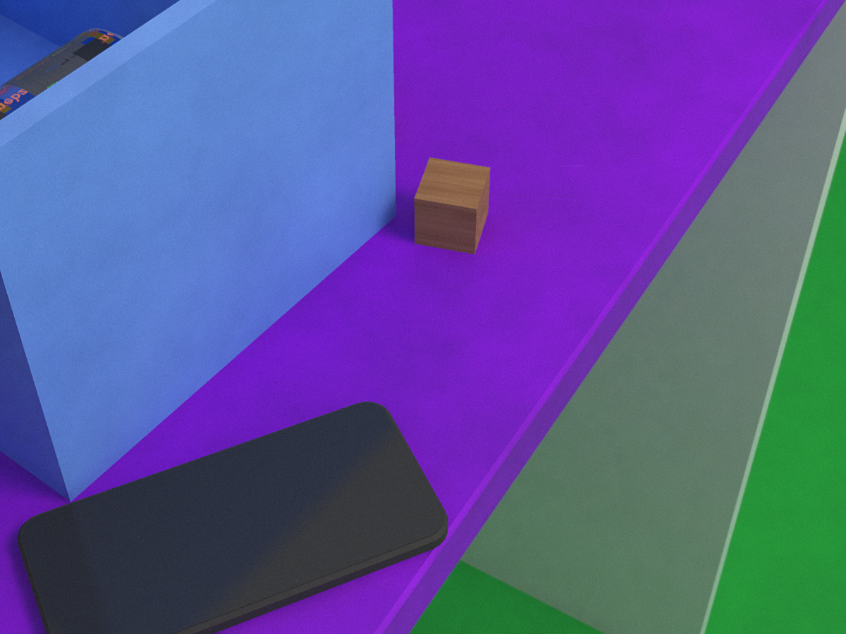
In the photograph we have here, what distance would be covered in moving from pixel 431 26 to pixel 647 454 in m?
0.586

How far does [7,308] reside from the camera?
1.573 feet

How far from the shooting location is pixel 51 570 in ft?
1.730

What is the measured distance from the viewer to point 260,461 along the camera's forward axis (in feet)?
1.838

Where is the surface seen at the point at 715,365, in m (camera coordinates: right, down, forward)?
(0.226, 0.038, 1.128)

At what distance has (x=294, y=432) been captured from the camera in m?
0.570

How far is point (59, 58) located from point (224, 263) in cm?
13.7

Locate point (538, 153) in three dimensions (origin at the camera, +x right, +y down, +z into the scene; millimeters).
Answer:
(55, -78, 693)

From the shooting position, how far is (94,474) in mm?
562

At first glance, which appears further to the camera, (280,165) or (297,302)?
(297,302)

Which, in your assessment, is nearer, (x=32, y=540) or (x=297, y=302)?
(x=32, y=540)

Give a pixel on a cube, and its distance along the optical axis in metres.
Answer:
(451, 205), 0.629 metres

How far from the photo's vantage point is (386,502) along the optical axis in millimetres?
547

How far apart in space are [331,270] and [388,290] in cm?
2.7

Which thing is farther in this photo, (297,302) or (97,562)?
(297,302)

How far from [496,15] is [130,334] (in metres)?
0.318

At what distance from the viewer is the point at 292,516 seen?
54.3 cm

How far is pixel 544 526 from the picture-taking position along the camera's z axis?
4.607 ft
